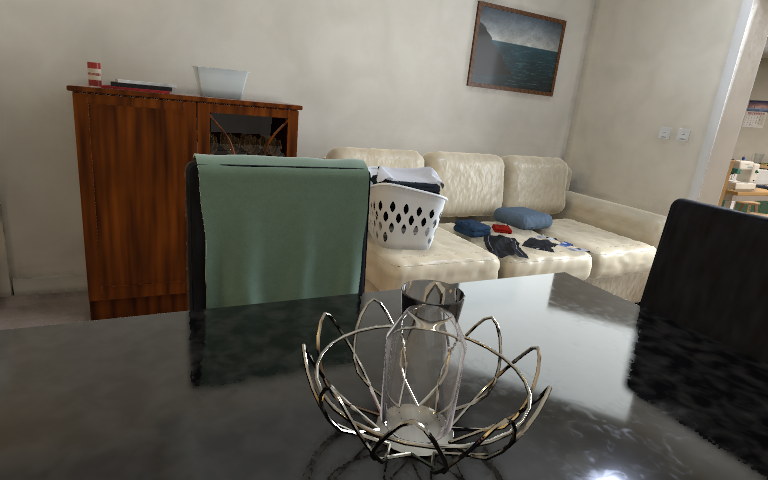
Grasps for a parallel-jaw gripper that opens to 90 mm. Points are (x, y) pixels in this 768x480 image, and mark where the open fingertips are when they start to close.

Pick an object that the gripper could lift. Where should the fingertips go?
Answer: [[405, 460], [444, 420]]

